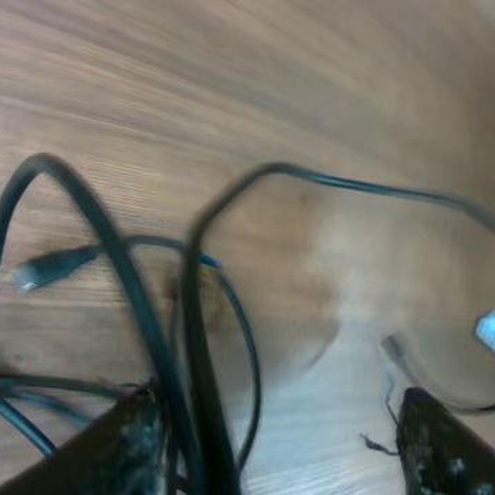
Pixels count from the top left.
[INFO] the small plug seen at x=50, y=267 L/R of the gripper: left
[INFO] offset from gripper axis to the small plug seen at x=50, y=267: 0.13m left; 0.04m down
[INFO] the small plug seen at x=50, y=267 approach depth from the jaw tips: 0.14m
